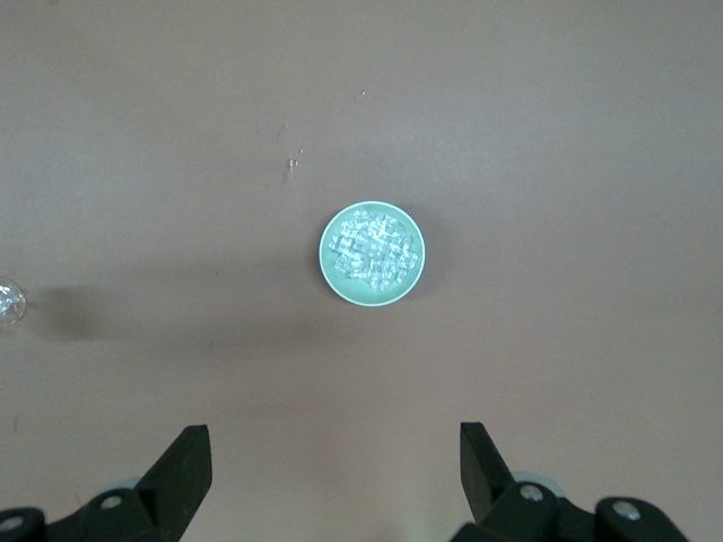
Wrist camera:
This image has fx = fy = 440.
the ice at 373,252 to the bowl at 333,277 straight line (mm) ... 62
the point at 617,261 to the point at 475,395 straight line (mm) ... 277
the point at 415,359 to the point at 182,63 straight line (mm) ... 512
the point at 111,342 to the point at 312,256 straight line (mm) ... 324
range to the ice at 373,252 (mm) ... 586
